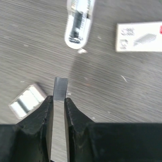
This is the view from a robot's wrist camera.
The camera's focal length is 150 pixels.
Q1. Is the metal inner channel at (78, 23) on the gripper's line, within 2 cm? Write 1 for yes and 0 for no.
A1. 0

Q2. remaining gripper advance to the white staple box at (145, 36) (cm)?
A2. 5.6 cm.

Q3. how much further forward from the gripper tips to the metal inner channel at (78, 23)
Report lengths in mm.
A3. 84 mm.

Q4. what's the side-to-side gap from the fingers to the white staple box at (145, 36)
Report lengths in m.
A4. Right by 0.093 m.

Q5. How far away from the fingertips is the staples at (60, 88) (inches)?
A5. 0.6 in.

